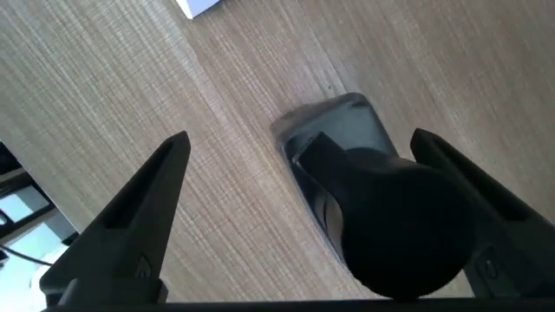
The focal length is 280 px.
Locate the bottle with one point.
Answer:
(381, 208)

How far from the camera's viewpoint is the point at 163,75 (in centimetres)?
17.0

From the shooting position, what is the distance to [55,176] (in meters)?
0.17

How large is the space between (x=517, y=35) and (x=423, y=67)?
0.211ft

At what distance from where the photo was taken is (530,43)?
0.594 feet

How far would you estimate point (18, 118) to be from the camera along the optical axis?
0.17 m

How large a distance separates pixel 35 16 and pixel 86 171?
3.61 inches

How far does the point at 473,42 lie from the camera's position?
17.8cm

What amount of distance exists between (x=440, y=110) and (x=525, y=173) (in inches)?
3.02

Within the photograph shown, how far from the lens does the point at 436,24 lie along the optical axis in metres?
0.17

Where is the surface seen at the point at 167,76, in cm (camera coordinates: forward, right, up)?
(17.0, -6.6, 4.7)

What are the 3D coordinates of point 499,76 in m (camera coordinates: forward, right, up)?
(0.182, 0.143, 0.050)

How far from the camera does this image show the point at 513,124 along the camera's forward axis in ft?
0.61

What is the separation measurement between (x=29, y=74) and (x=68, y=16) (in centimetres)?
4.1

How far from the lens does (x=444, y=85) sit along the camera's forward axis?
18.0cm
